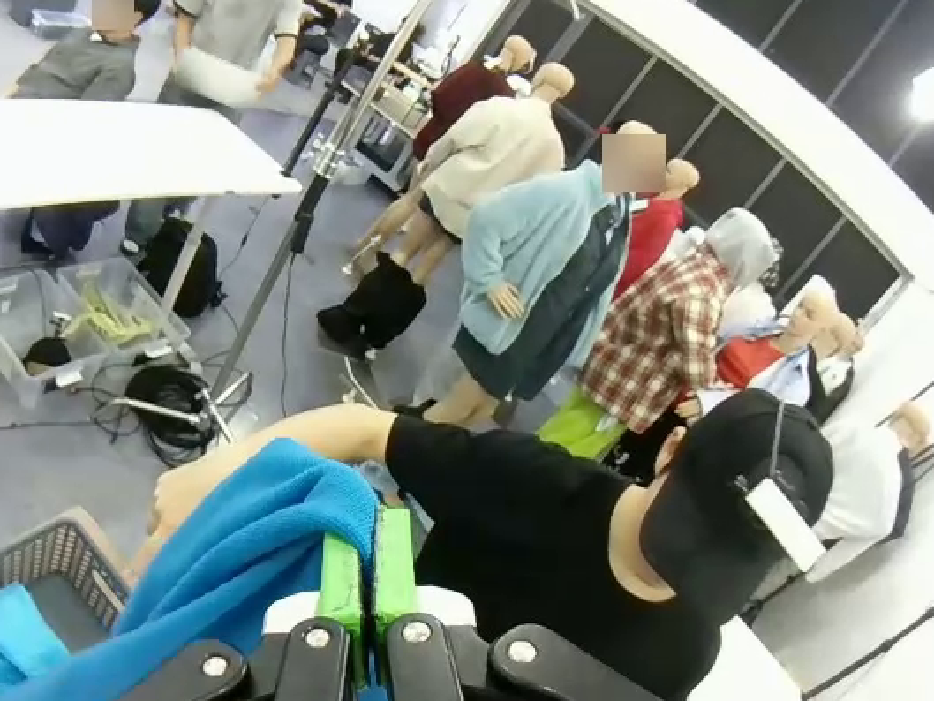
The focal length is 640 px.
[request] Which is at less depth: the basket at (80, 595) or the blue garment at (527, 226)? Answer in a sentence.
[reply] When the basket at (80, 595) and the blue garment at (527, 226) are compared by distance to the camera, the closer is the basket.
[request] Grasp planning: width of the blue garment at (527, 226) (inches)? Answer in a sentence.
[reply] Measured across, the blue garment at (527, 226) comes to 12.4 inches.
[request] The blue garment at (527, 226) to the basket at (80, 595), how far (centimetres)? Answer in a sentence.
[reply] The blue garment at (527, 226) and the basket at (80, 595) sit about 153.8 centimetres from each other.
